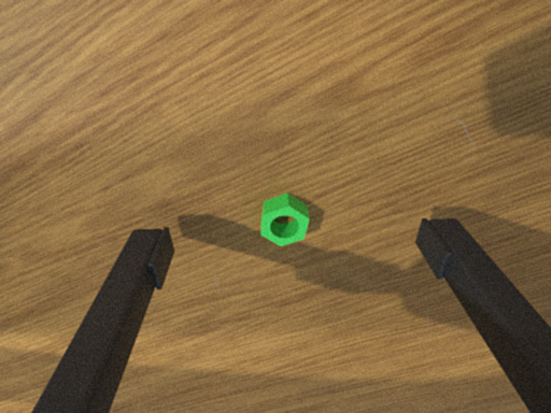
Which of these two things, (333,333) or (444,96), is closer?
(444,96)

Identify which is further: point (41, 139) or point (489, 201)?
point (489, 201)

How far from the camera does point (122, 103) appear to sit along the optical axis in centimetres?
11.3

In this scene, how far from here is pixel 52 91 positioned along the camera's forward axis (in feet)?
0.361

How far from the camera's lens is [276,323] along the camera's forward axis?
190 millimetres

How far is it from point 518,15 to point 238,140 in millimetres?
100

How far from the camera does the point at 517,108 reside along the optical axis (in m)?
0.117

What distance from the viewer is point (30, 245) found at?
15.0cm

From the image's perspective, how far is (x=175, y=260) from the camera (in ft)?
0.519

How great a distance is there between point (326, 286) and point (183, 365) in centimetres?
12.0

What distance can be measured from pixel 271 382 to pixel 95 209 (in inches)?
6.93

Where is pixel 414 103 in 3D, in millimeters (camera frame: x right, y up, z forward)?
(51, 38, 115)

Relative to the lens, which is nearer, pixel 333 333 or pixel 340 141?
pixel 340 141

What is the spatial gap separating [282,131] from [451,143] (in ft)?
0.221

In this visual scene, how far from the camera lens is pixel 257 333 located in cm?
19.6

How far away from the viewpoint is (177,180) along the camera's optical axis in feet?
0.431

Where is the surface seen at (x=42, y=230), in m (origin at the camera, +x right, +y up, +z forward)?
(-0.108, -0.011, 0.145)
